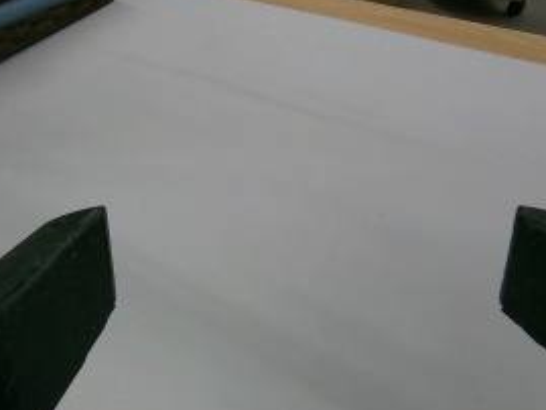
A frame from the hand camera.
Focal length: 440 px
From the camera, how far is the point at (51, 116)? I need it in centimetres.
approx. 36.3 centimetres

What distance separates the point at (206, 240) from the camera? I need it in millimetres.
approx. 266 millimetres

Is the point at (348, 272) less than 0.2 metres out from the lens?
no

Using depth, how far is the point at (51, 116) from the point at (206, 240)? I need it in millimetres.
approx. 198 millimetres

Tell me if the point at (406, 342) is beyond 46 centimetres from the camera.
no

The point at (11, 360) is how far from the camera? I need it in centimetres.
approx. 6.2 centimetres

